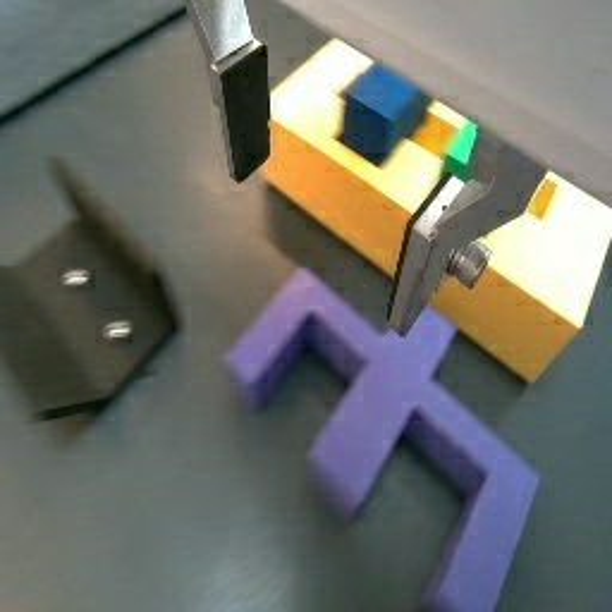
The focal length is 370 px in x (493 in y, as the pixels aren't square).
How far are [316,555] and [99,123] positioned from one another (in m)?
0.345

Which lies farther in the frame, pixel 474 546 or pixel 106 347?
pixel 106 347

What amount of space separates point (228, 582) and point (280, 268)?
0.157m

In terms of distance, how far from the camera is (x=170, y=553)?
19.5 cm

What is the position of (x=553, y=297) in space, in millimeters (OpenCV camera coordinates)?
(139, -3, 202)

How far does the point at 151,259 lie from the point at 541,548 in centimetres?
24.7

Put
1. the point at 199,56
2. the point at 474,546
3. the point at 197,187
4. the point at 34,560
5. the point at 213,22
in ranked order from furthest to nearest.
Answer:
the point at 199,56 → the point at 197,187 → the point at 34,560 → the point at 474,546 → the point at 213,22

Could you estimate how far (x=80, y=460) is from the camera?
8.50 inches

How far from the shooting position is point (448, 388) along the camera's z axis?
0.780 feet

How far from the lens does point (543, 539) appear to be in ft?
0.654

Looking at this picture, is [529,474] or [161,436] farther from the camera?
[161,436]

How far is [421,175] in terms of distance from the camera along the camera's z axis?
24.5 cm

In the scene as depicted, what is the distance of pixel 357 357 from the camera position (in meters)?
0.218

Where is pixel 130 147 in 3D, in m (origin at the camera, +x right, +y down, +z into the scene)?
(-0.155, -0.109, 0.340)

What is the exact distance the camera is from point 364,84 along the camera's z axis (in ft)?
0.798

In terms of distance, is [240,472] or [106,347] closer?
[240,472]

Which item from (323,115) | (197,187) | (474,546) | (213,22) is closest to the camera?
(213,22)

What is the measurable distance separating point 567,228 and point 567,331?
55mm

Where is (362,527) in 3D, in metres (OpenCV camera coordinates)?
(0.034, 0.090, 0.202)

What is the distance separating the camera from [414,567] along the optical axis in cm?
19.3

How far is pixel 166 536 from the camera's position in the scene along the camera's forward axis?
0.199 meters

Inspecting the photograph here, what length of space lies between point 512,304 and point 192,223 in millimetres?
231

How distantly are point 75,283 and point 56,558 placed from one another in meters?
0.131
